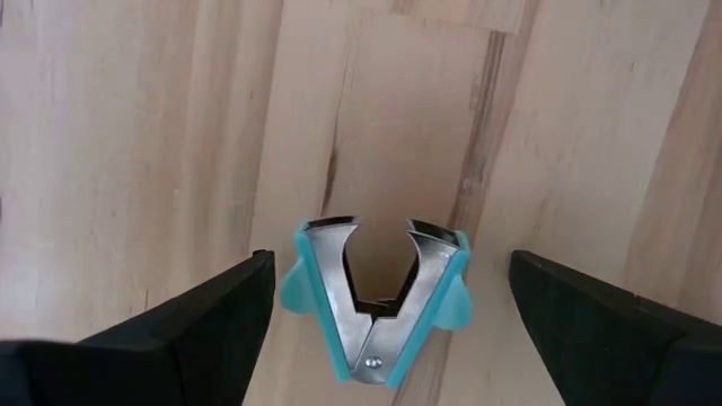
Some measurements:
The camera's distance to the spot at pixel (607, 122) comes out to 103 millimetres.
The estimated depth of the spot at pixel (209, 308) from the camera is 69 millimetres.
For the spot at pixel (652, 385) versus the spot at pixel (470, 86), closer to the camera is the spot at pixel (652, 385).
